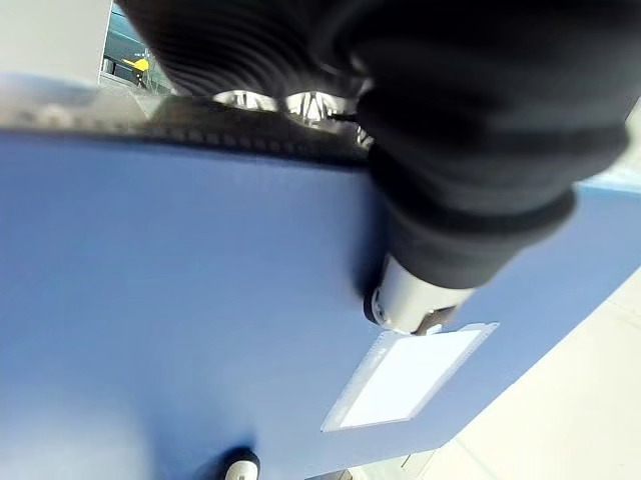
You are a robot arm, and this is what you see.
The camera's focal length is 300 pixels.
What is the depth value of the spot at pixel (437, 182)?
The depth is 6.3 centimetres.

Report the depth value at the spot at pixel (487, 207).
Somewhere near 6.7 centimetres.

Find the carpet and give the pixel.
I'd need a view that shows the carpet, and this one doesn't.

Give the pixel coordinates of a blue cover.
(180, 299)

